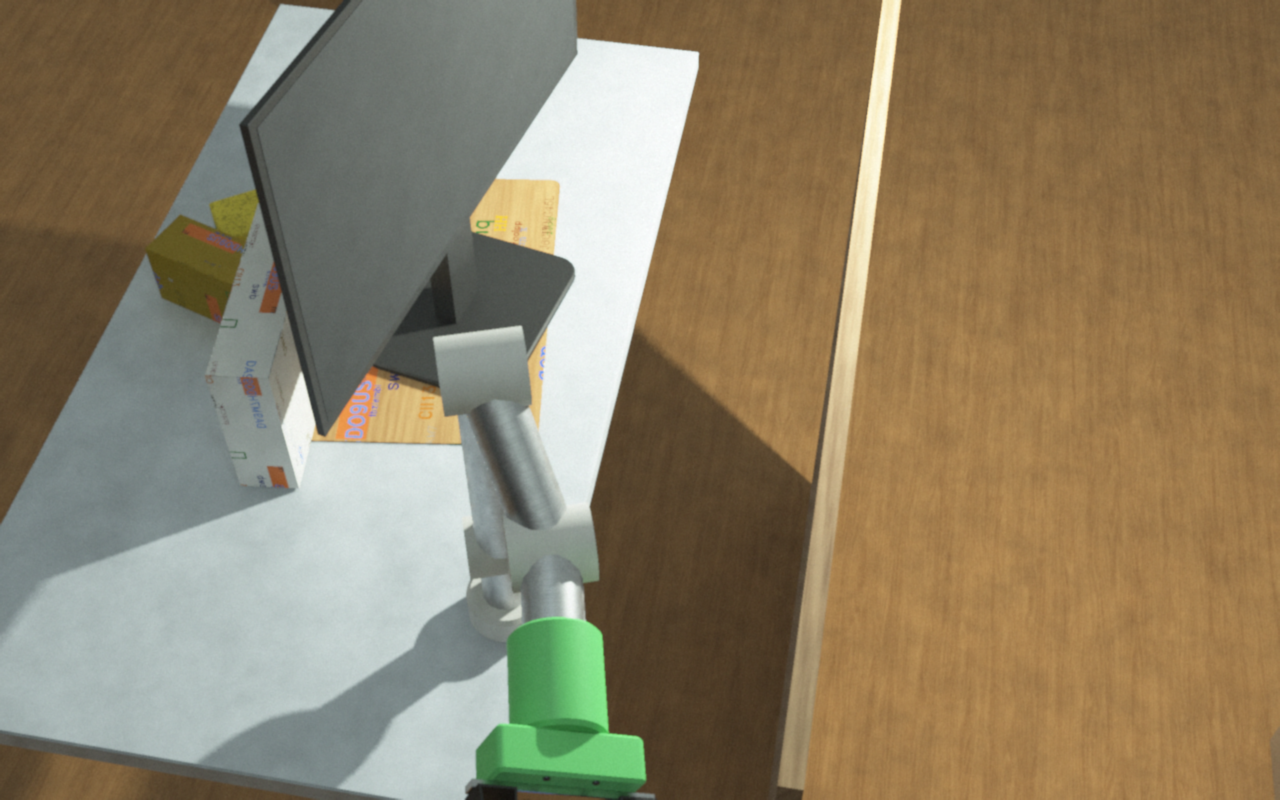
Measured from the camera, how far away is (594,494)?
8.823ft

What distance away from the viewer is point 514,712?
1.020 m

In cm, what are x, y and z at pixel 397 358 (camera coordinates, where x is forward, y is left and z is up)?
(165.7, 25.8, 4.4)

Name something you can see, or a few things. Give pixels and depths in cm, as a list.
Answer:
- monitor [404, 183]: 143.1 cm

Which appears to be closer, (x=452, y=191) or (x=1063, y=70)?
(x=452, y=191)

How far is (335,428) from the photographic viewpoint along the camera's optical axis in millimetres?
1609

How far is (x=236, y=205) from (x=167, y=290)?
0.133m

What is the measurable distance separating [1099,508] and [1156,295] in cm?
54.1

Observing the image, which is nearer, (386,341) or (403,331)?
(386,341)

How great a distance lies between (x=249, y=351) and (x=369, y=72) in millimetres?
305

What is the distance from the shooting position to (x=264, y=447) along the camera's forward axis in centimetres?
151.0

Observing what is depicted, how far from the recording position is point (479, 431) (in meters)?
1.079

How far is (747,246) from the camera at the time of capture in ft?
10.084

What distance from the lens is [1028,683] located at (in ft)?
8.064

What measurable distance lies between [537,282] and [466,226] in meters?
0.127

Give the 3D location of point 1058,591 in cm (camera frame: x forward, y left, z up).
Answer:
(256.6, -68.9, -31.5)

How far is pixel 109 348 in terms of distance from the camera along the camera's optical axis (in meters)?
1.681
